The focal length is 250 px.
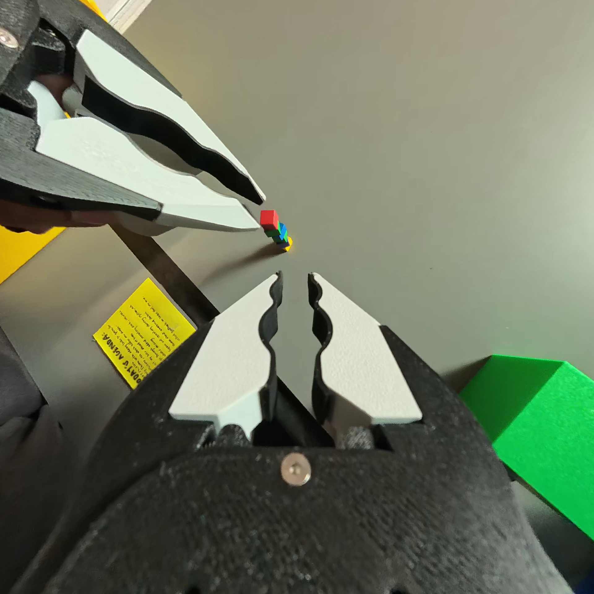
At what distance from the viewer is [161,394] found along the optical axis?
0.068 metres

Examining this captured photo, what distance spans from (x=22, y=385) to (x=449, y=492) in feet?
1.138

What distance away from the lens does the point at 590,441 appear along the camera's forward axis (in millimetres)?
121

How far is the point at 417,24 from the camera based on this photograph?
24.3cm

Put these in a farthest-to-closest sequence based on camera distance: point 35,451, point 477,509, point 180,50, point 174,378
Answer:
point 180,50
point 35,451
point 174,378
point 477,509

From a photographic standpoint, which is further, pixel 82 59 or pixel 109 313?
pixel 109 313

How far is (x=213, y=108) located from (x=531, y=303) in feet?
1.135

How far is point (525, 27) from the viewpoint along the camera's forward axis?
8.83 inches

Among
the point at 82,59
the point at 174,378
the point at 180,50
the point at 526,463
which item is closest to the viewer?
the point at 174,378

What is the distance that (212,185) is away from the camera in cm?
24.9

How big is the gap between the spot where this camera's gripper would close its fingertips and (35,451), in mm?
268

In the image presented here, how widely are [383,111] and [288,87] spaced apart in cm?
10.1

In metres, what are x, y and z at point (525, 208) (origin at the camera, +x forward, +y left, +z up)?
(0.200, -0.183, 0.071)

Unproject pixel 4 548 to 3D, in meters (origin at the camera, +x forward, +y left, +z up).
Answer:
(0.141, 0.165, -0.142)

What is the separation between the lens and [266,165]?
24.5 centimetres

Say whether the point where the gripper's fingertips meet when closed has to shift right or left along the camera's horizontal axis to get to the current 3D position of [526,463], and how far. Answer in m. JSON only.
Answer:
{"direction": "right", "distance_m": 0.114}

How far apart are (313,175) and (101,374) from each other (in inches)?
10.82

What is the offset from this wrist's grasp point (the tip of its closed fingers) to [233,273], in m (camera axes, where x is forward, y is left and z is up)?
(0.079, 0.059, 0.008)

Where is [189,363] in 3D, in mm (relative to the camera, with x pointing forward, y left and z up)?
(77, 33, -21)

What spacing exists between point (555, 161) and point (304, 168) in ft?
0.674

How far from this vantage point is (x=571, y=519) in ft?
0.383

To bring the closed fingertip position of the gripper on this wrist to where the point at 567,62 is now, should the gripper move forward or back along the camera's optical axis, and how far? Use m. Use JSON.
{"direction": "forward", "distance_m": 0.060}

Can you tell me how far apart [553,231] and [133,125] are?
0.288 m

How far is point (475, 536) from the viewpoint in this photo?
0.137 ft

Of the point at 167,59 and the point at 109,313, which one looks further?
the point at 167,59

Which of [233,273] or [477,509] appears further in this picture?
[233,273]

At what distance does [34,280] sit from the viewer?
266 mm
